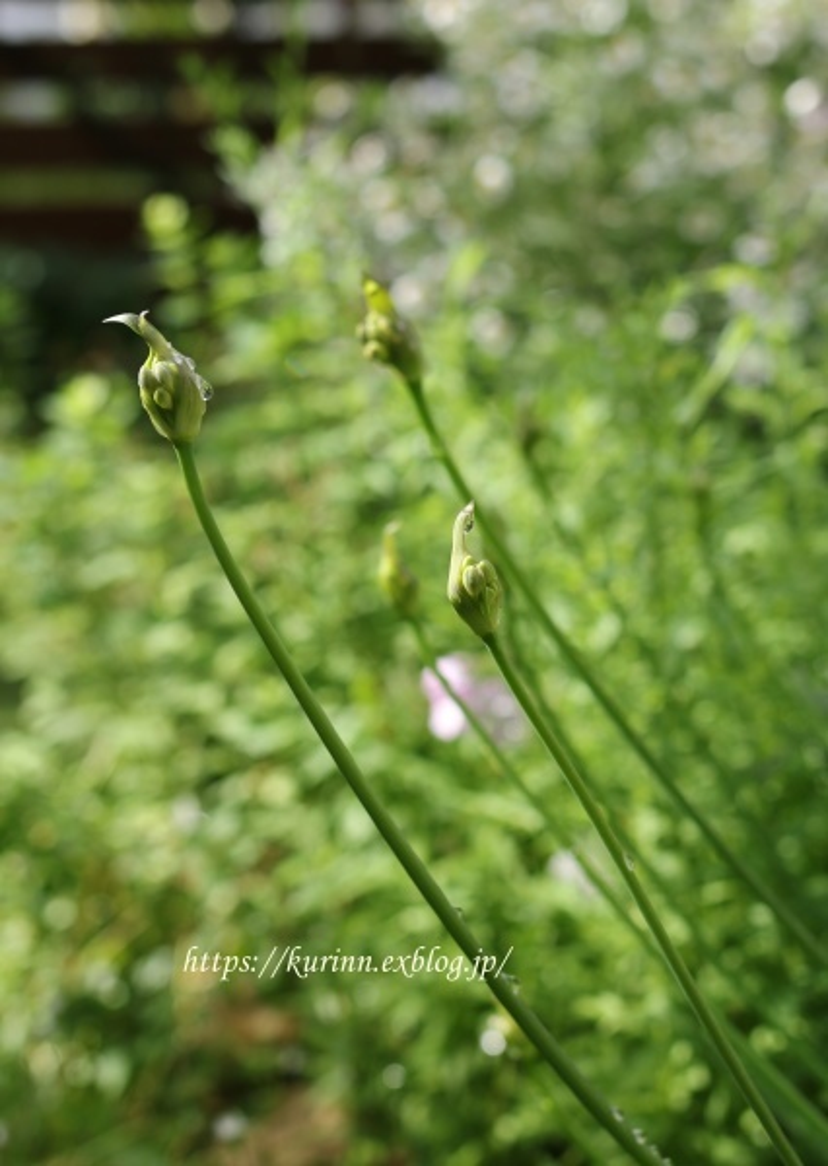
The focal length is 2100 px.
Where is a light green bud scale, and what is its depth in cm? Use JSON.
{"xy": [168, 383], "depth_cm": 38.6}
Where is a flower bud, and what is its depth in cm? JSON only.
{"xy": [473, 582], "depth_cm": 38.7}
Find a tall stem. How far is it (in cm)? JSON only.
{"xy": [397, 834], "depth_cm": 37.3}
